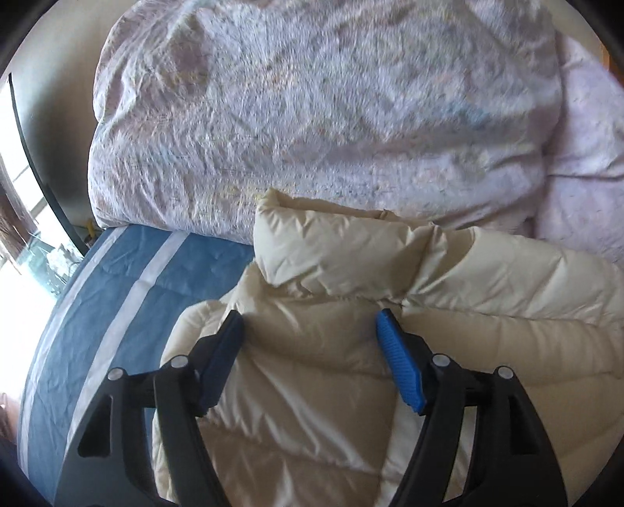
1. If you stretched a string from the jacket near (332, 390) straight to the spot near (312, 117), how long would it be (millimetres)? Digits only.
185
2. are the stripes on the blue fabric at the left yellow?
No, the stripes on the blue fabric are white.
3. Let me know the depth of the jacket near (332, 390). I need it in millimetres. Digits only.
97
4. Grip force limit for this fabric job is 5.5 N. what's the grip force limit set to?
The grip force limit is 5.5 N.
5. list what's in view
cream quilted puffy fabric, pale mottled fuzzy cloth, blue fabric with white stripes, black gripper fingers
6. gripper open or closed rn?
The gripper is open, with a clear gap between its fingers.
